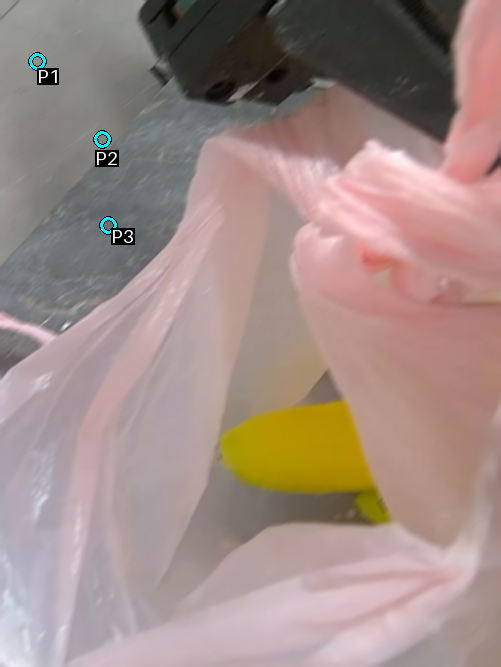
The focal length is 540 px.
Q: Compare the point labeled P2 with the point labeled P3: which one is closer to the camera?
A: point labeled P3
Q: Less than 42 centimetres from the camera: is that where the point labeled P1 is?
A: No.
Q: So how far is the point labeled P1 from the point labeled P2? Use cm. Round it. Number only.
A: 13
